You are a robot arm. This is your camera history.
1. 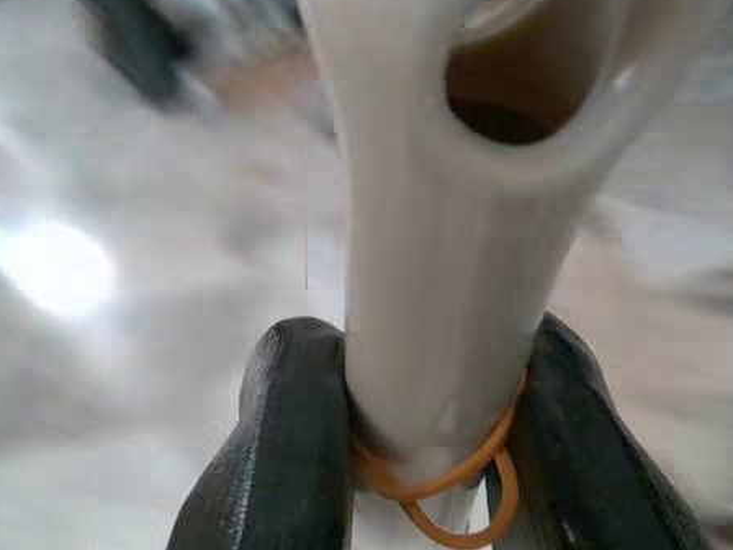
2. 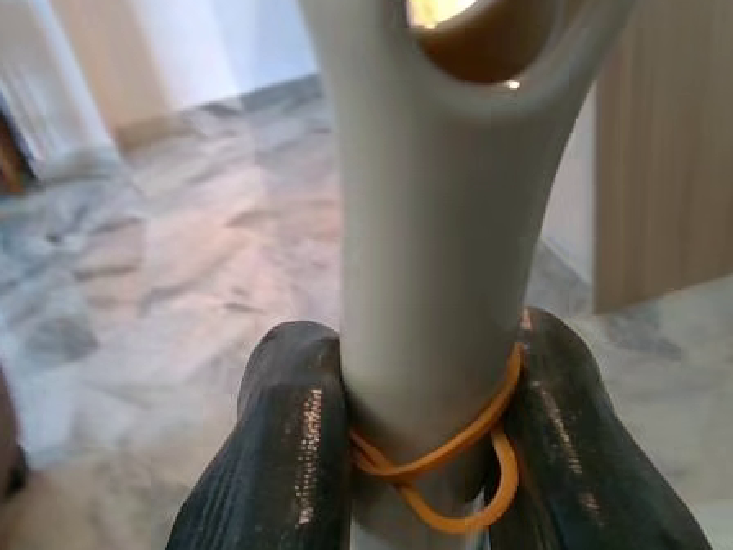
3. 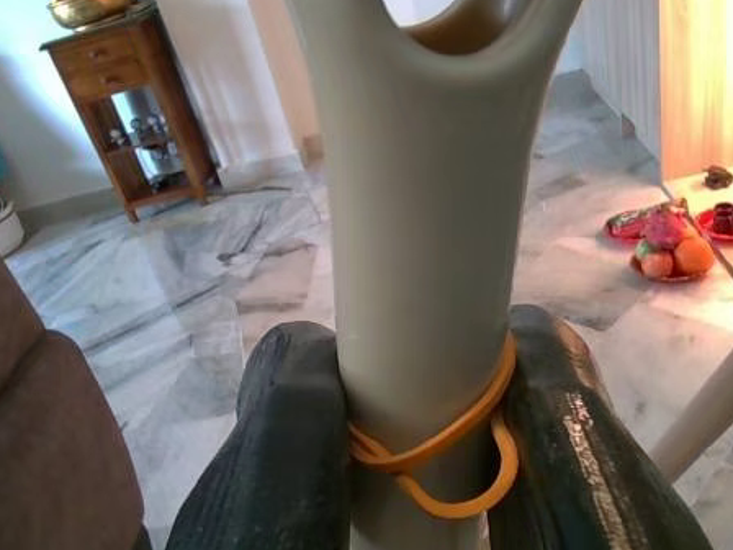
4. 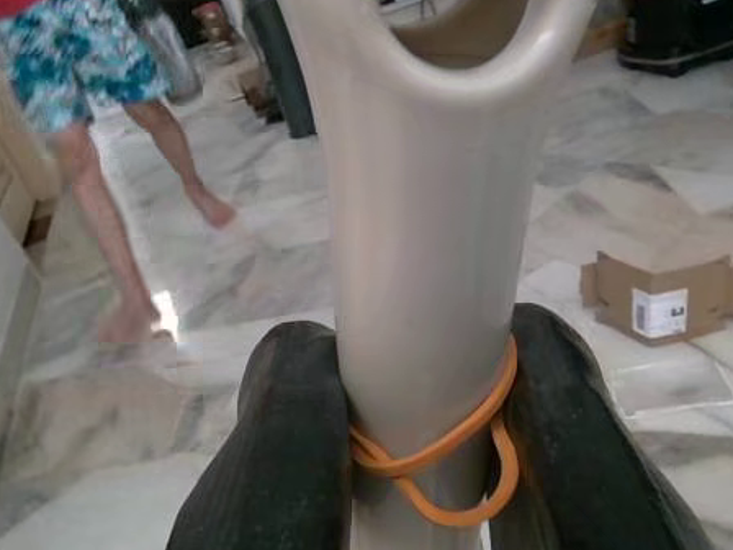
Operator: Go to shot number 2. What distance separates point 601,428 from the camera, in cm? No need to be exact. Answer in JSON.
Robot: {"value_cm": 6}
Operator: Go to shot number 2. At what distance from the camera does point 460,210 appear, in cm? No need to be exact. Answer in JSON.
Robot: {"value_cm": 6}
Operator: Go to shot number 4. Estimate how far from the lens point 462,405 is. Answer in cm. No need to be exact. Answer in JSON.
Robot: {"value_cm": 7}
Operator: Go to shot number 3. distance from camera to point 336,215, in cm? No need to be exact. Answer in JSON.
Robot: {"value_cm": 7}
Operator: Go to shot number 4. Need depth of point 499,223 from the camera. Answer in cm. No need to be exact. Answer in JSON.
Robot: {"value_cm": 7}
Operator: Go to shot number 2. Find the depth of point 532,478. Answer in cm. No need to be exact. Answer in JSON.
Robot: {"value_cm": 6}
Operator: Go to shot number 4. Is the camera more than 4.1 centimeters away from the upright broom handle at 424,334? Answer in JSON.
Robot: {"value": true}
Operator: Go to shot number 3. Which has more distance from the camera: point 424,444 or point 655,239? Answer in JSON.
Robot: {"value": "point 655,239"}
